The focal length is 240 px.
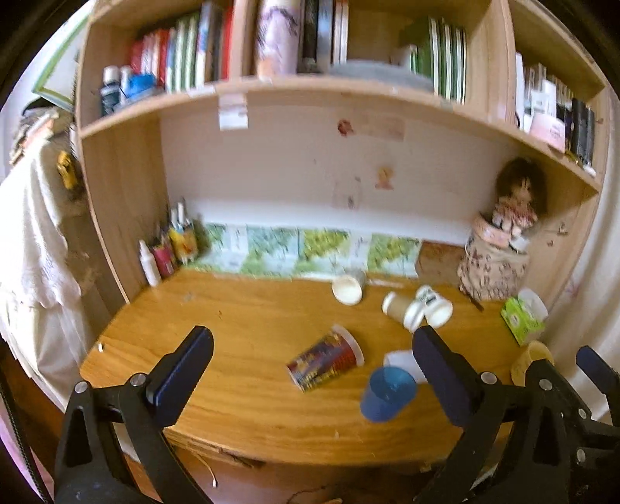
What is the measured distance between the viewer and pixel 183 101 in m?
0.249

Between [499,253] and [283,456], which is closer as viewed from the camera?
[283,456]

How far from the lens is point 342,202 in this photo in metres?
0.613

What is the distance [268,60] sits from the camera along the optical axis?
231 millimetres

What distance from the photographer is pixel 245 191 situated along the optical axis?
61.9 centimetres

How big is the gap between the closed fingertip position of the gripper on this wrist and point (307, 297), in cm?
44.5

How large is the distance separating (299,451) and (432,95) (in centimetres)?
52.2

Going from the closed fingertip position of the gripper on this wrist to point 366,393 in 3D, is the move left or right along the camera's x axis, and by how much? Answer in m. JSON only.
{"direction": "right", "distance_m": 0.080}

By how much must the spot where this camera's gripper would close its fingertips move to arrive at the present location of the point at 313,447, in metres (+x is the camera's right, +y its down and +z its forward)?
(0.004, 0.250, 0.147)

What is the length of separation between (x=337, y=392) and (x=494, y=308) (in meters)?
0.524

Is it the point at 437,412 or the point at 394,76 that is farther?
the point at 437,412

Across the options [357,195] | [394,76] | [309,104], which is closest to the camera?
[394,76]

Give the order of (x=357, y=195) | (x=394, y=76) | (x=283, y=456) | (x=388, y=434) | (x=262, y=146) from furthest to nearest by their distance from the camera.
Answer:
(x=357, y=195) > (x=262, y=146) > (x=388, y=434) > (x=283, y=456) > (x=394, y=76)

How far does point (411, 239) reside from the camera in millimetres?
646

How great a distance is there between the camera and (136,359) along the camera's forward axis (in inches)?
14.44

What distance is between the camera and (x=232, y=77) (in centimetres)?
22.8

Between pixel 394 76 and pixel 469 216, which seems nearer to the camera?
pixel 394 76

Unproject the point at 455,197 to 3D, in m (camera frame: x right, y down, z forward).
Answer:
(0.404, -0.172, 0.564)

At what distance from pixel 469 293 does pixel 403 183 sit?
37.2 centimetres

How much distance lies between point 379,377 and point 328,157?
0.494 m

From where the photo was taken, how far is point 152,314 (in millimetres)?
478

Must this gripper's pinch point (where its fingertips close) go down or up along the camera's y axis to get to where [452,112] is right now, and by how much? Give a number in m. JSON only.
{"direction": "up", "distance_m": 0.226}

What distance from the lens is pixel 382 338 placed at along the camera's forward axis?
470mm

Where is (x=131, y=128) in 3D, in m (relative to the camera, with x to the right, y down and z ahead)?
(-0.455, -0.330, 0.406)

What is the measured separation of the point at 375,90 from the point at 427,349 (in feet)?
0.909

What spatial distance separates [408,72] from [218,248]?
689mm

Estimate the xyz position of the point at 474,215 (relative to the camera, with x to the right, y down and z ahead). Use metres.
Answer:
(0.487, -0.131, 0.580)
